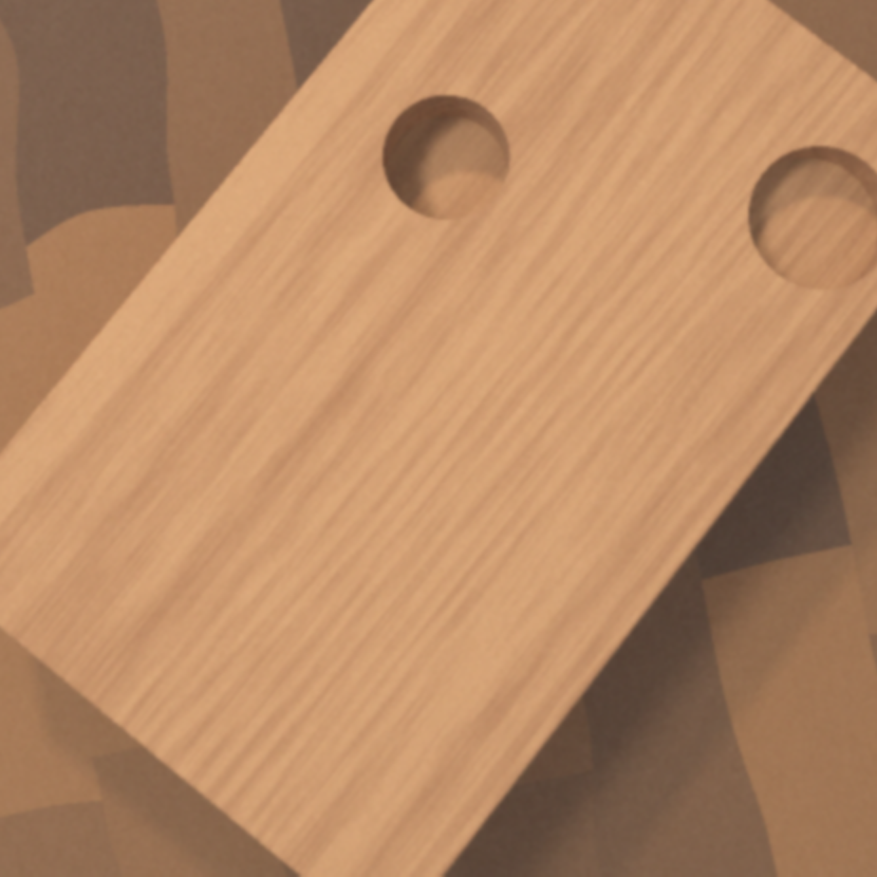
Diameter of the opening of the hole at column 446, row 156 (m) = 0.03
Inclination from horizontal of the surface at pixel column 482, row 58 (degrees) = 0
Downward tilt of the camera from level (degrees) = 88
